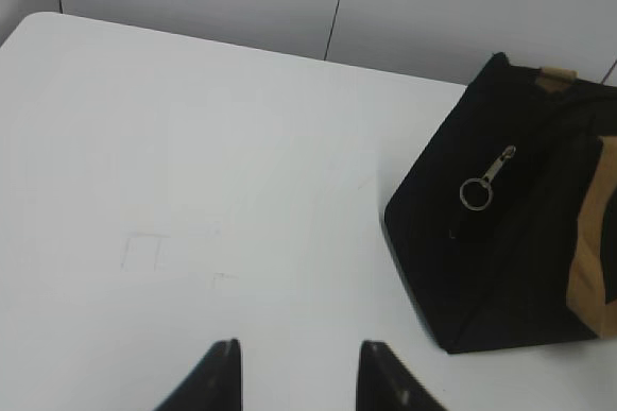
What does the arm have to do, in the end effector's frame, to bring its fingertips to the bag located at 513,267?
right: 0.153 metres; down: 0.076 metres; forward: 0.242 metres

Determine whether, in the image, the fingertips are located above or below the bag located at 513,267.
below

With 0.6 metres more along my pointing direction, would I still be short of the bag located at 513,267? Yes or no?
no

